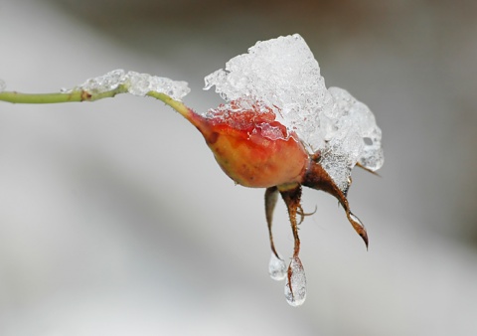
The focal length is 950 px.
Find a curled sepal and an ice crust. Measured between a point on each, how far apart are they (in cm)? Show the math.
Curled sepal: pixel (331, 188), depth ≈ 13.6 cm
Ice crust: pixel (301, 103), depth ≈ 13.3 cm
Gap in the image plane ≈ 1.3 cm
Depth gap = 13.6 − 13.3 = 0.3 cm
Straight-line distance = √(gap in the image plane² + depth gap²) = √(1.3² + 0.3²) = 1.3 cm
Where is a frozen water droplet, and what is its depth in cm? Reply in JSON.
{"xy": [295, 283], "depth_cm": 13.8}
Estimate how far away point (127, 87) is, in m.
0.118
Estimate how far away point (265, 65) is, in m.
0.134
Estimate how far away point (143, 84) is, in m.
0.119
